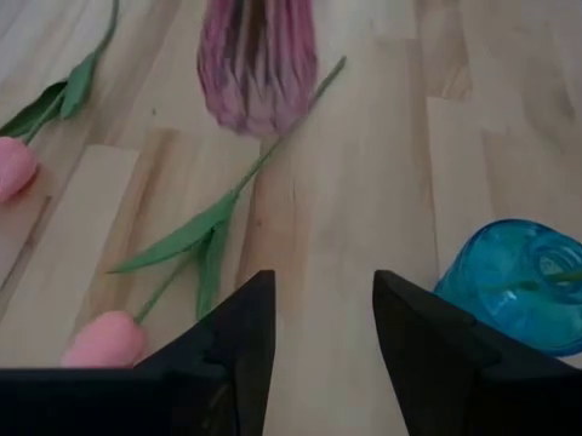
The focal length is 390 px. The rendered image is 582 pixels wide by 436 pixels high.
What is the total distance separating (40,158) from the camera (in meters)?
0.30

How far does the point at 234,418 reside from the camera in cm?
6.1

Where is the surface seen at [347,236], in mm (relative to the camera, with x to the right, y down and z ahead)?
(41, 14, 285)

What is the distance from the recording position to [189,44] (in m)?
0.38

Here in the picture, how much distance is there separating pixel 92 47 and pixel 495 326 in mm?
395

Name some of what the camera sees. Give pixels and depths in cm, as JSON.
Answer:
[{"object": "pink tulip", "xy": [104, 339], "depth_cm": 21.8}]

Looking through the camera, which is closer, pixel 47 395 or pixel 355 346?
pixel 47 395

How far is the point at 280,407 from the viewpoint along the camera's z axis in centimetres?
22.7

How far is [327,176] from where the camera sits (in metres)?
0.31

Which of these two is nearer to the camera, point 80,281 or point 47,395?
point 47,395

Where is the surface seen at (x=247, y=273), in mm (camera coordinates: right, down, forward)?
(-29, 38, 267)

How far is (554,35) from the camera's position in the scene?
42.0 cm

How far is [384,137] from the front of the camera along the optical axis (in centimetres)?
33.4

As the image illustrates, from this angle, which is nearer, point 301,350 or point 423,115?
point 301,350

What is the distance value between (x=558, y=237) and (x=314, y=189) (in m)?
0.16

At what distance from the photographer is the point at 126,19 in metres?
0.39

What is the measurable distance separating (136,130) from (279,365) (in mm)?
217

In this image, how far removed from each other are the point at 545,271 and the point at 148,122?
0.30 m
